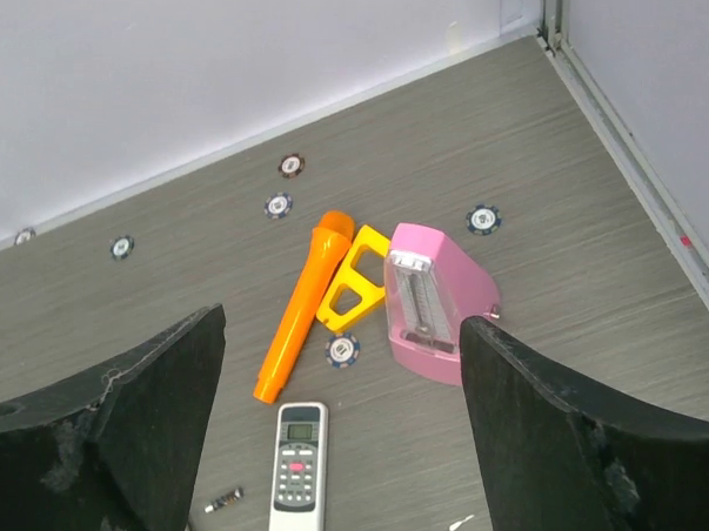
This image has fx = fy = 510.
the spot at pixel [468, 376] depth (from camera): 5.5in.
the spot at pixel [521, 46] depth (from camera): 27.3in.
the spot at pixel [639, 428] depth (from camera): 2.6in.
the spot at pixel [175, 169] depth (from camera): 31.2in.
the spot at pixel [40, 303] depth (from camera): 29.6in.
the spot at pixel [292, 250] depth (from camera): 25.8in.
